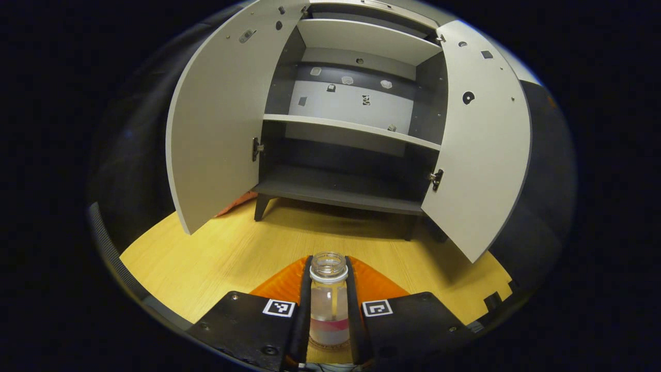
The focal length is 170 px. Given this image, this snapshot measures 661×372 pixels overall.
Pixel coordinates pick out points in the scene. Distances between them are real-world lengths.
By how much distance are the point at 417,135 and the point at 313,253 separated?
53.1 cm

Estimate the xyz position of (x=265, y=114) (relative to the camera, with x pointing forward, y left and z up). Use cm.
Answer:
(32.3, 14.8, 19.2)

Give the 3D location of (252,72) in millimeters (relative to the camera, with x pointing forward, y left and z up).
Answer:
(210, 147, 249)

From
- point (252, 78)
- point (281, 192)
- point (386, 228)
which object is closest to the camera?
point (252, 78)

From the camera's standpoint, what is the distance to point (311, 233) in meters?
0.45

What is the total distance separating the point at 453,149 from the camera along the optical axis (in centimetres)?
28.7

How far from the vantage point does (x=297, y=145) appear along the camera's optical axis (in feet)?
1.93

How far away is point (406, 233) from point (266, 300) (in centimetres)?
48.3

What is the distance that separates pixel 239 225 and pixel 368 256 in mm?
369

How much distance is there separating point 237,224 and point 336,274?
425mm

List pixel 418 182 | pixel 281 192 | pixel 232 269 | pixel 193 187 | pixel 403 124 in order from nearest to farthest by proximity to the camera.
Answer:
pixel 193 187 < pixel 232 269 < pixel 281 192 < pixel 418 182 < pixel 403 124

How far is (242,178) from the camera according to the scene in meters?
0.31

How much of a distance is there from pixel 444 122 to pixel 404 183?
0.931 ft

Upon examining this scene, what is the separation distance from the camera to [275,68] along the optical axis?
1.027 ft

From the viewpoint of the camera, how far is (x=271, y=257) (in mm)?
335

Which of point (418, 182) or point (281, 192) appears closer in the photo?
point (281, 192)

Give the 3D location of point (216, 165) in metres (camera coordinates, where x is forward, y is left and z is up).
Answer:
(0.215, 0.181, 0.042)

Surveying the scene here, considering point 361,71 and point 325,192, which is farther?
point 361,71

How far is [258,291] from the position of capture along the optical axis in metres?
0.07

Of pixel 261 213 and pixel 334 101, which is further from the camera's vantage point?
pixel 334 101

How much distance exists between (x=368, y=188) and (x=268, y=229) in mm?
323

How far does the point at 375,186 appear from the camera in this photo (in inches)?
20.17

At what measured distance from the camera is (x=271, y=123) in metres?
0.40
